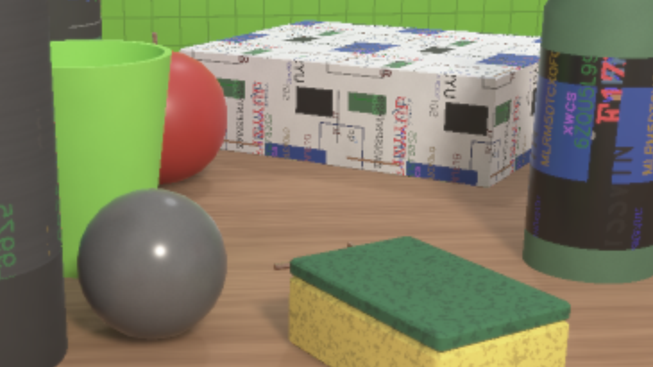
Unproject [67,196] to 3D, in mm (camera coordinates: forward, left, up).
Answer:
(478, 110, -5)

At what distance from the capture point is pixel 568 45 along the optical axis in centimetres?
48.5

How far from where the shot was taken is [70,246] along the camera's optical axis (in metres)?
0.49

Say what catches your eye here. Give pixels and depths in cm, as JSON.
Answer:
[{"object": "ball", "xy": [151, 264], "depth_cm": 39.9}, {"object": "bottle", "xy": [609, 97], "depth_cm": 48.1}, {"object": "sponge", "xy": [428, 330], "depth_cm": 35.7}]

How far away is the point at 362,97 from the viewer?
2.206 ft

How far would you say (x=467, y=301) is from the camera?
1.250 ft

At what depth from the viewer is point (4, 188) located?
0.37 meters

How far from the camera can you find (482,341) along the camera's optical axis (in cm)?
36.2

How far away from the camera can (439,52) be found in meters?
0.71

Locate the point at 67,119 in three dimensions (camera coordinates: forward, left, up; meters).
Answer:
(0.465, 0.106, 0.027)

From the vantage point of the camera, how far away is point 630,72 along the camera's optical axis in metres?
0.48
